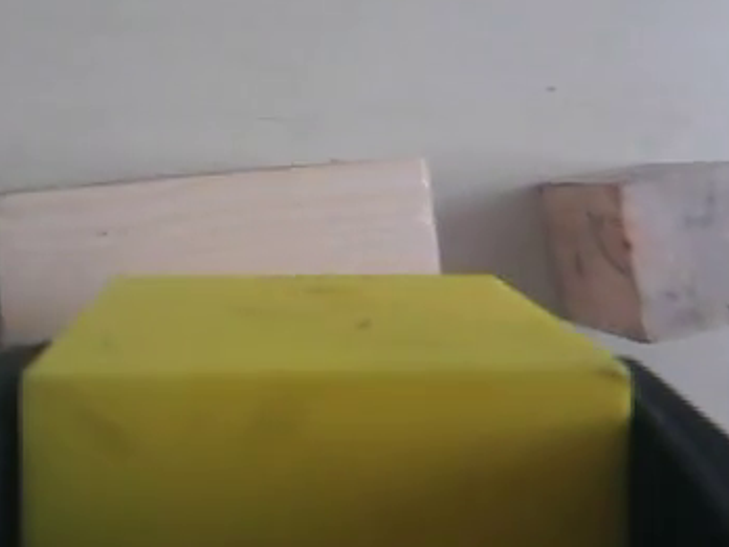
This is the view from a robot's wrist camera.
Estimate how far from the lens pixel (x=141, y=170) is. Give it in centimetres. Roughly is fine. 25
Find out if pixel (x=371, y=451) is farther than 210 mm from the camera no
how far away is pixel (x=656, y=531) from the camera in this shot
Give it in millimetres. 100
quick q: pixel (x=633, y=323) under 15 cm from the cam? no
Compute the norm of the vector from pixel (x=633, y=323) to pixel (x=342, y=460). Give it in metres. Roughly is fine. 0.17
